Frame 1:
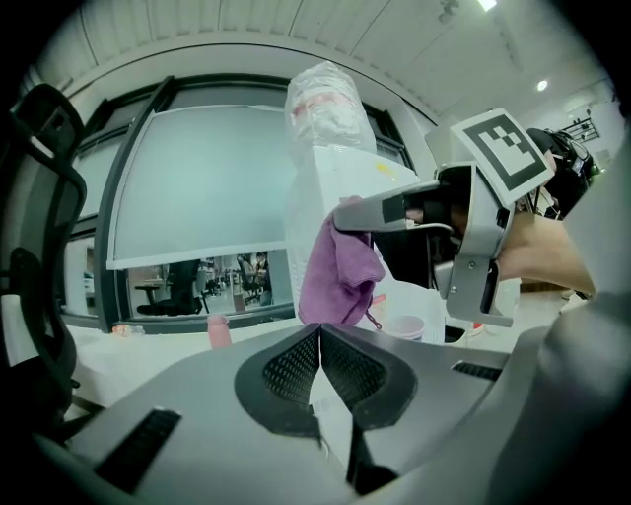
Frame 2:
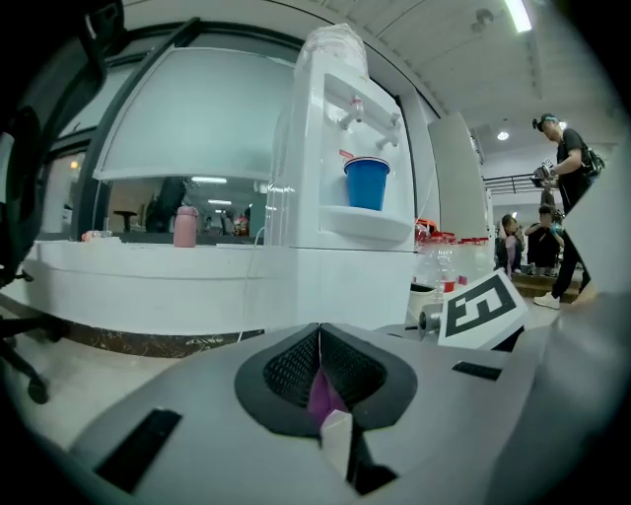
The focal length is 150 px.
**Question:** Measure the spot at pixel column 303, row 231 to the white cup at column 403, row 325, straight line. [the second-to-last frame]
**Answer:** Roughly 23.7 centimeters.

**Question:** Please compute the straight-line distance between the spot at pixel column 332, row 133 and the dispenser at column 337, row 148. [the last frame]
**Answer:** About 3.4 centimeters apart.

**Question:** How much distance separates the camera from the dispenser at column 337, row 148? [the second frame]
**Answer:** Close to 23.5 centimeters.

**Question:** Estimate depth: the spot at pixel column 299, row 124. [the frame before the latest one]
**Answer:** The spot at pixel column 299, row 124 sits about 31.2 centimeters away.

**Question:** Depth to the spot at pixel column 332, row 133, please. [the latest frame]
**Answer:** 23.0 centimeters from the camera.

